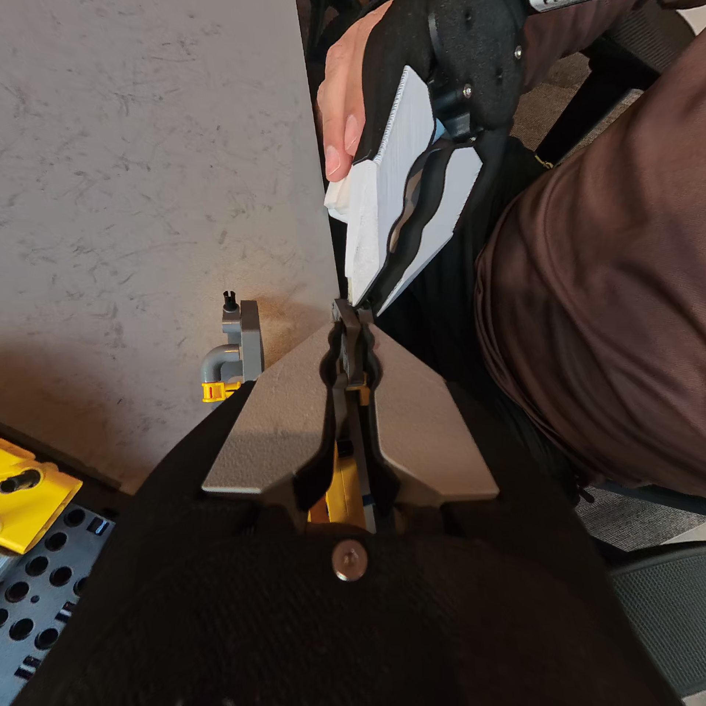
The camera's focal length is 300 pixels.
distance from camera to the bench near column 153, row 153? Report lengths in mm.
154
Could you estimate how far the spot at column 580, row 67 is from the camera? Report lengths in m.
1.411
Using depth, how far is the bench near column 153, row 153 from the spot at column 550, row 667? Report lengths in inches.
8.9
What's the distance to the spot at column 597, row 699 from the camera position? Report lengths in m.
0.037
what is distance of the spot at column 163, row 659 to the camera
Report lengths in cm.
4.0
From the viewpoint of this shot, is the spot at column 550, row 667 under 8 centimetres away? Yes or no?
Yes.
